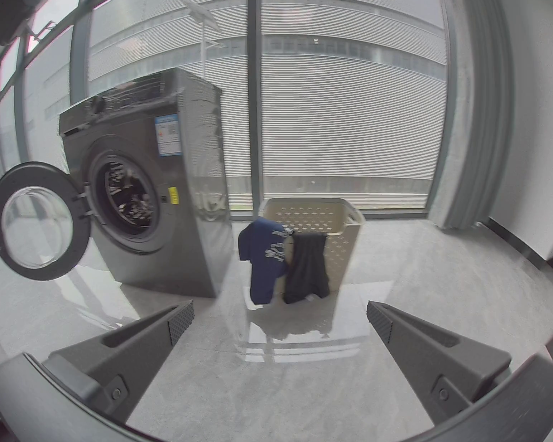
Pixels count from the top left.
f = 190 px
Q1. Which is farther from the spot the photo was taken from, the spot at (107, 236) or the spot at (381, 148)?
A1. spot at (381, 148)

Q2. How far does the camera sit from the spot at (444, 233) in meters? Just the number.
A2. 1.140

Q3. Tell me if the spot at (332, 77) is beyond 2 m from the camera. Answer yes or no.
A3. no

Q4. The spot at (355, 169) is how far from the spot at (107, 236) in meters? Just the number.
A4. 1.515

Q5. farther from camera: the spot at (399, 122) or the spot at (252, 256)?
A5. spot at (399, 122)

Q6. What is the distance between the spot at (332, 77) and the spot at (444, 233), measured point to point in meters? Just the number.
A6. 1.402

